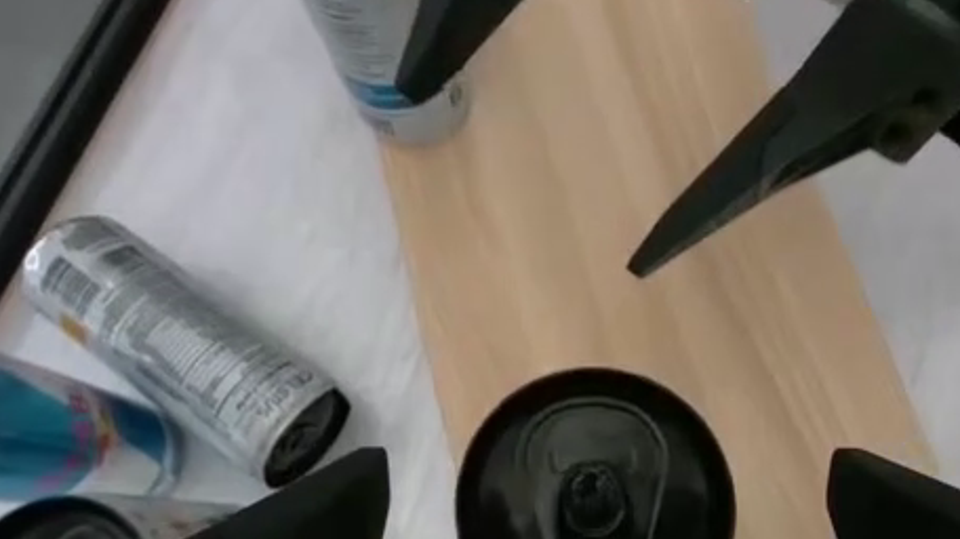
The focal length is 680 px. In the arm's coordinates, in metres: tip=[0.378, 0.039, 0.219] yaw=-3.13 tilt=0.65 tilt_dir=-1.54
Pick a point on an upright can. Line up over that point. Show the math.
Upright can: at (594, 510)
Spot straight below the gripper: (595, 490)
Offset right in the image: about 0.000 m
Offset up in the image: about -0.003 m
Image right, in the arm's axes = (cos(yaw), sin(yaw)) = (cos(-3.13), sin(-3.13)) = (-1.000, -0.012)
Image up, in the arm's axes = (-sin(yaw), cos(yaw)) = (0.012, -1.000)
Move = offset right * image right + offset up * image up = 0.000 * (-1.000, -0.012) + (-0.003) * (0.012, -1.000) = (0.000, 0.003) m
New position = tip + move = (0.378, 0.039) + (0.000, 0.003) = (0.378, 0.042) m
Length of the move = sqrt(0.000^2 + 0.003^2) = 0.003 m
Lined up to begin with (within 0.02 m)? 0.003 < 0.02, so yes
